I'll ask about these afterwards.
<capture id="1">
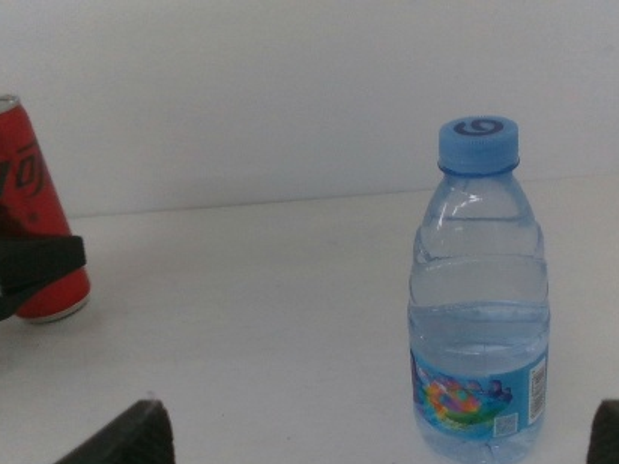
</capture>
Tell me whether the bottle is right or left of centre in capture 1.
right
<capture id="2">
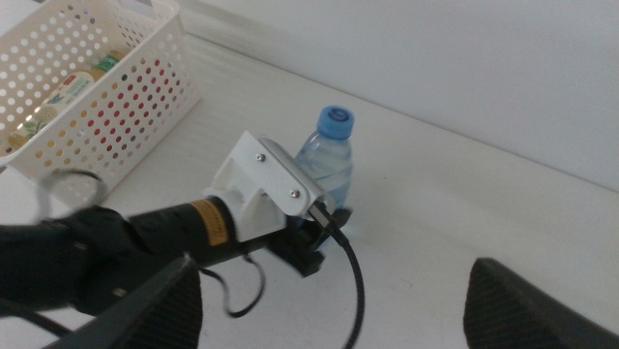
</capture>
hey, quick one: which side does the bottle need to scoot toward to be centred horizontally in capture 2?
right
